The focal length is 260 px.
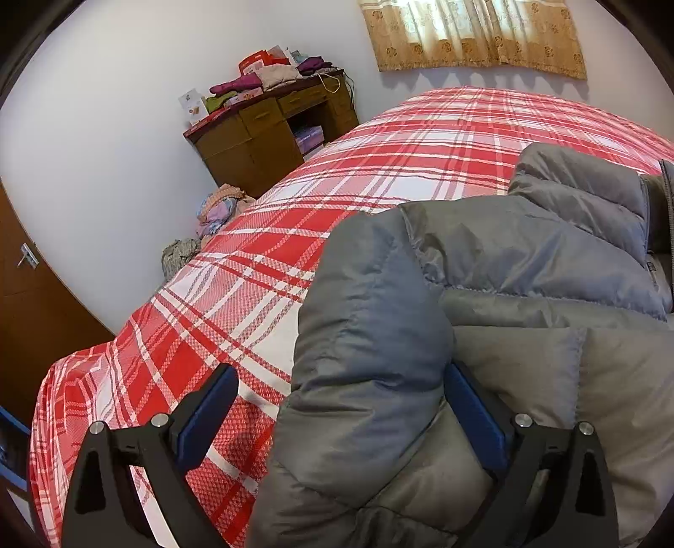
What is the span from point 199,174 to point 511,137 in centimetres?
178.0

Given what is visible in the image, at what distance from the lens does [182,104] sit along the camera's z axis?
3.500 feet

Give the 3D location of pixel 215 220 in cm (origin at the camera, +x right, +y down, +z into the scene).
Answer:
(-70.8, -40.0, 133.4)

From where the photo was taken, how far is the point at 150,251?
1.330 m

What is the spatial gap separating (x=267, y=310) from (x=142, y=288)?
1.708 m

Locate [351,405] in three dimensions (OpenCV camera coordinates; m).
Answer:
(0.004, 0.035, 0.075)

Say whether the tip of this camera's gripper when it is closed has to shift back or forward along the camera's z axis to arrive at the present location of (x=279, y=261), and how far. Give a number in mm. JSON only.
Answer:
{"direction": "forward", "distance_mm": 61}

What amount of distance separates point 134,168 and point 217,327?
166.0 cm

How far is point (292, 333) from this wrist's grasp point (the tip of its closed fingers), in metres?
0.030

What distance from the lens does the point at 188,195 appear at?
1.439 meters

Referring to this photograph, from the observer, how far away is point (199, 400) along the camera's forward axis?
0.078m

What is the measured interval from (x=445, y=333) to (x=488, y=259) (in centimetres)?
3.5

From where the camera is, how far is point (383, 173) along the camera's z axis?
248 mm

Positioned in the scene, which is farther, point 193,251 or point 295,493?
point 193,251

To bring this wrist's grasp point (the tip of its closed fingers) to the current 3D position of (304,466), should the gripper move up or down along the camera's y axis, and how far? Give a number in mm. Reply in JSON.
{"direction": "down", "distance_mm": 20}

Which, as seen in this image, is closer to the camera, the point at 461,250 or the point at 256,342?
the point at 461,250

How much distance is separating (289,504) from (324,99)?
197.1cm

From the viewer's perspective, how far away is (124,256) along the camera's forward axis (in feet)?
3.901

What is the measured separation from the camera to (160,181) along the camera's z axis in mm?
1253

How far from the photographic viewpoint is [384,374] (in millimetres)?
80

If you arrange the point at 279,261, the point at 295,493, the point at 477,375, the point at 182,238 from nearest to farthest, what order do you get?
the point at 295,493
the point at 477,375
the point at 279,261
the point at 182,238

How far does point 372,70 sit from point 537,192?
2046 millimetres

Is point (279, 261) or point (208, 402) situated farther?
point (279, 261)

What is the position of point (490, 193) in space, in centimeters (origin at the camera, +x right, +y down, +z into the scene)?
(12.5, -8.1, 17.9)

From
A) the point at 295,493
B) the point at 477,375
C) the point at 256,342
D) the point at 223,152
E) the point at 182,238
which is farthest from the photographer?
the point at 182,238

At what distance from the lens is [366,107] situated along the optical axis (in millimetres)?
1716

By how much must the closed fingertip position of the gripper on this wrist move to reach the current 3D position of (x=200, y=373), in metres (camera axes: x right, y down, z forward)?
(-0.086, 0.016, 0.008)
